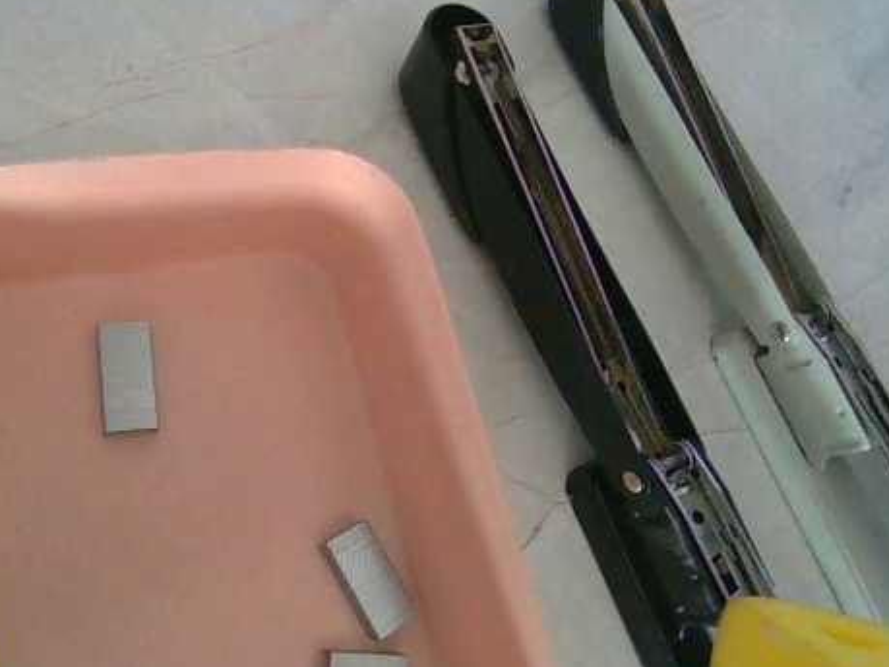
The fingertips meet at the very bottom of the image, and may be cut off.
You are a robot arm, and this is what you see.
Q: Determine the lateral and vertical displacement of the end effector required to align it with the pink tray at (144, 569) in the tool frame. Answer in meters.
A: left: 0.047, down: 0.050
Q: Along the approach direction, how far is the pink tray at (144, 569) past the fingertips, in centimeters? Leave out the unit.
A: 6.9
